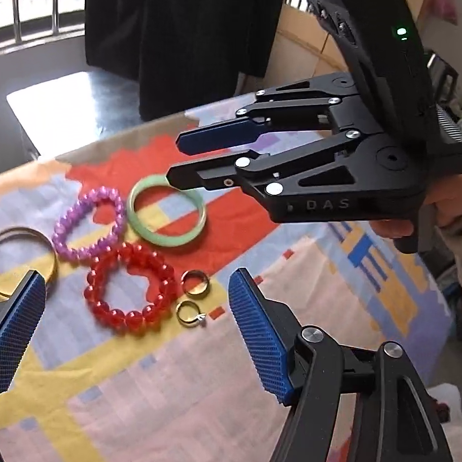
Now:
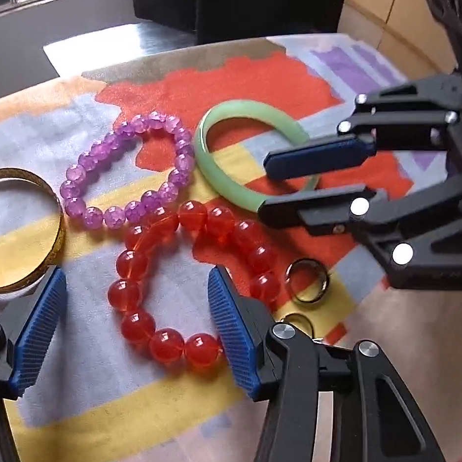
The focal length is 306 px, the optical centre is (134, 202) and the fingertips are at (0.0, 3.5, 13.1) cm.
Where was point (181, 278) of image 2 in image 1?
[121, 283]
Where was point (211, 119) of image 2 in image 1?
[138, 189]
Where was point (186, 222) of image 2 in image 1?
[122, 254]
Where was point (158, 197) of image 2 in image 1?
[106, 240]
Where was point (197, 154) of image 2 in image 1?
[128, 213]
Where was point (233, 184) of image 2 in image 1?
[149, 231]
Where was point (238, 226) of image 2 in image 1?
[151, 254]
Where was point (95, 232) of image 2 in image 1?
[74, 262]
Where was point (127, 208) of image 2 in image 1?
[90, 248]
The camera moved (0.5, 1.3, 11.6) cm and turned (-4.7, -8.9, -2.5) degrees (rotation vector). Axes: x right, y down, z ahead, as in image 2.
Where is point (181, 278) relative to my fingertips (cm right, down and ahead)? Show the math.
In image 1: (121, 283)
Lens distortion: too large to triangulate
Depth ≈ 12.7 cm
Right of the camera = (x - centre x) · depth / focal length = (181 - 134) · 12.7 / 306 = 2.0 cm
Down from the camera = (y - centre y) · depth / focal length = (278 - 202) · 12.7 / 306 = 3.2 cm
From the fingertips = (right, down, depth) - fingertips = (2.0, 3.2, 12.7) - (0.0, 3.5, 13.1) = (2.0, -0.3, -0.4) cm
Would the fingertips close on that exact spot? maybe
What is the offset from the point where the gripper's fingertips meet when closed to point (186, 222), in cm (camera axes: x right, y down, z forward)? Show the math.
In image 1: (122, 254)
Lens distortion: small
Corrected for the turn = (122, 254) rotated by (4.7, 8.9, 2.5) degrees = (168, 229)
Parallax in x = 168 - 186 = -18 px
Pixels from centre = 168 - 134 = 34 px
Depth = (focal length · move right - pixels from centre · move ahead) / parallax = (306 · 0.5 - 34 · 11.6) / (-18) = (153 - 394.4) / (-18) = -241.4 / (-18) = 13.4 cm
Right of the camera = (x - centre x) · depth / focal length = (186 - 134) · 13.4 / 306 = 2.3 cm
Down from the camera = (y - centre y) · depth / focal length = (222 - 202) · 13.4 / 306 = 0.9 cm
From the fingertips = (right, down, depth) - fingertips = (2.3, 0.9, 13.4) - (0.0, 3.5, 13.1) = (2.3, -2.6, 0.3) cm
Would the fingertips close on that exact spot? no
